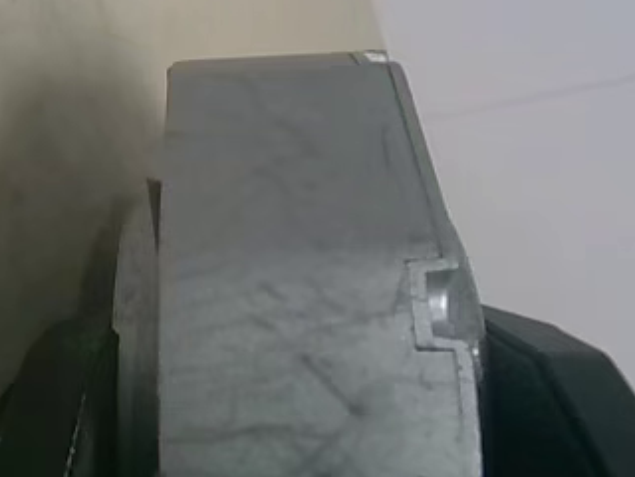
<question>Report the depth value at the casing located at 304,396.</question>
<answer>It's about 2.7 in away.</answer>
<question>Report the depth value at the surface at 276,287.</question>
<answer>It's about 2.9 in away.</answer>
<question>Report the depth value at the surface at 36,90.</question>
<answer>It's about 4.2 in away.</answer>
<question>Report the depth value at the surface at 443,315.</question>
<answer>It's about 2.9 in away.</answer>
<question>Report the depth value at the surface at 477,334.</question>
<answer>It's about 3.0 in away.</answer>
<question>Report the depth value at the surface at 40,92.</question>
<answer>It's about 4.2 in away.</answer>
